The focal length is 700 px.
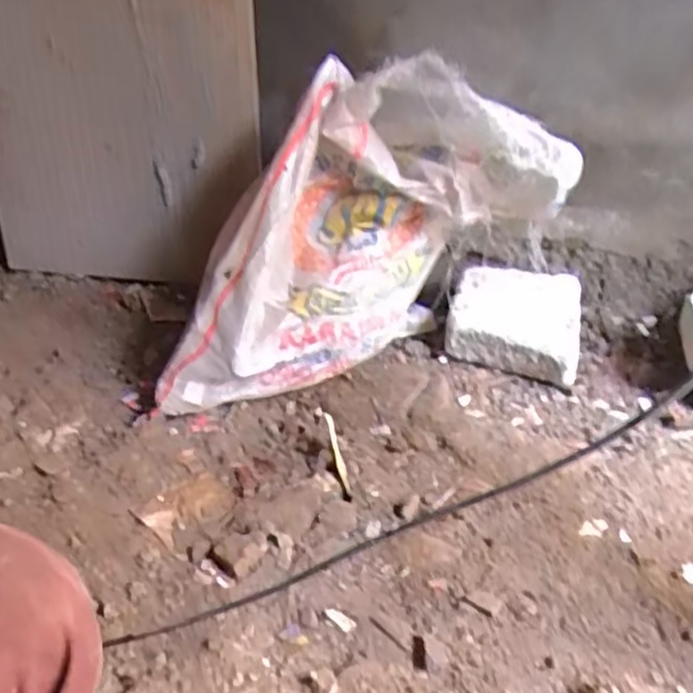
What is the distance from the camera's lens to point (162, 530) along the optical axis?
828 mm

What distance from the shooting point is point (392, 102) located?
98.8cm

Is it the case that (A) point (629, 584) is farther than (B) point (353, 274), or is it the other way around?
(B) point (353, 274)

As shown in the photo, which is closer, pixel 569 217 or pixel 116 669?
pixel 116 669

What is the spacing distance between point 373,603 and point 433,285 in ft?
1.714

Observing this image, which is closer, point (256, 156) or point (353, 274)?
point (353, 274)

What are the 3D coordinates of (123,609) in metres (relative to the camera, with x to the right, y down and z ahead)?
(-0.239, 0.282, 0.754)

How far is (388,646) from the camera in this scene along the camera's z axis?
689 mm

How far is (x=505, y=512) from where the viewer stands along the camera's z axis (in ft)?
2.689

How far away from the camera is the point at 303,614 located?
727 mm

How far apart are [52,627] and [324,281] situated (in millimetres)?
751

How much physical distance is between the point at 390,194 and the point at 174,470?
501 millimetres

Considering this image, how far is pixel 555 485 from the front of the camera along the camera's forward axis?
2.762 ft

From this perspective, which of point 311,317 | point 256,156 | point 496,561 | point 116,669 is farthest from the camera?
point 256,156

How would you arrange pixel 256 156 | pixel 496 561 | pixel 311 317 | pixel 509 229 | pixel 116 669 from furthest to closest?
pixel 256 156
pixel 509 229
pixel 311 317
pixel 496 561
pixel 116 669

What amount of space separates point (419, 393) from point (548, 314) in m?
0.229

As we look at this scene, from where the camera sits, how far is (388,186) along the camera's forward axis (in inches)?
41.30

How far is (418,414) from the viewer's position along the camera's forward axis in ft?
3.155

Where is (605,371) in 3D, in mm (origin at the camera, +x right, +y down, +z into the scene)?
(389, 38, 1060)

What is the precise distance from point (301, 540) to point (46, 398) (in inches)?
19.55

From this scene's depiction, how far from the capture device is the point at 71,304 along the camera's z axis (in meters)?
1.304

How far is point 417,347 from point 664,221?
42.8 cm

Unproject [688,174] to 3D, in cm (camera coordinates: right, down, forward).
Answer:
(51.2, -25.7, 105.3)
